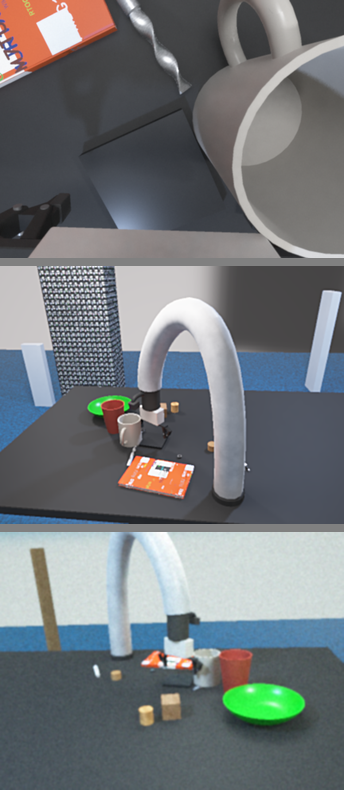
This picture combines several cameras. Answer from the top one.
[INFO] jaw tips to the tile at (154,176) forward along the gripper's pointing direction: 0.03 m
